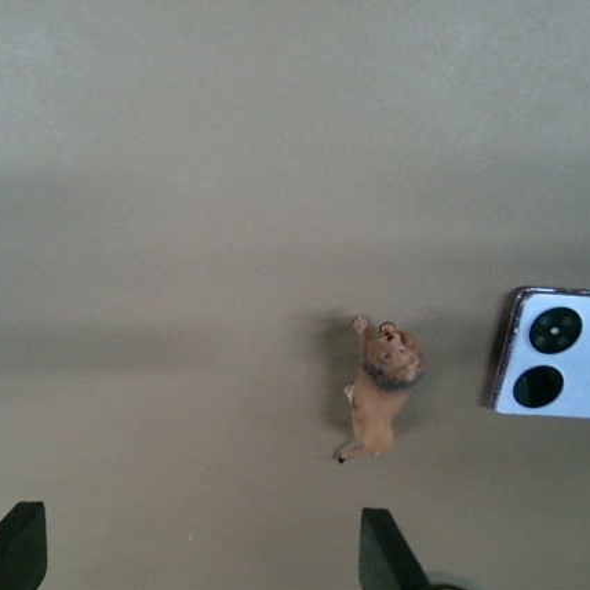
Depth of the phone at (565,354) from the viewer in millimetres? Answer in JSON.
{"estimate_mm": 333}
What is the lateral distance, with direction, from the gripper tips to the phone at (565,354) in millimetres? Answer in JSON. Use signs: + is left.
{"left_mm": -216}
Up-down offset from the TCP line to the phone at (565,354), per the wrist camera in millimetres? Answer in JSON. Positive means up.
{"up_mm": 36}
